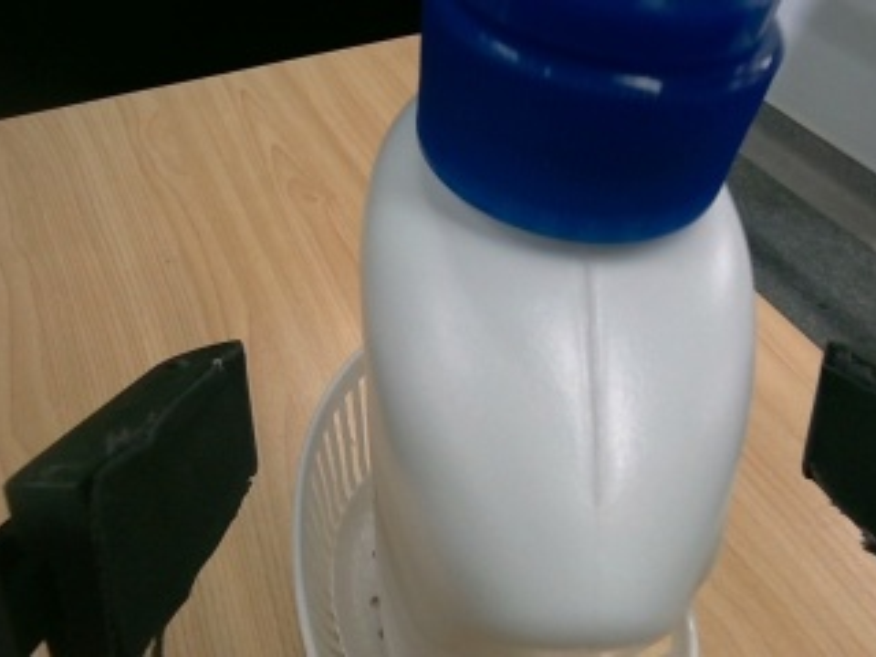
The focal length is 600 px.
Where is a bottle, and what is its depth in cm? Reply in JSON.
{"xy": [559, 291], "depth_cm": 6.0}
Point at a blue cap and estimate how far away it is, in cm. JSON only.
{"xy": [589, 97], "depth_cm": 5.1}
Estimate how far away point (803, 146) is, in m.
1.44
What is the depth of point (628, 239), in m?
0.06
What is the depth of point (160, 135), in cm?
40.0
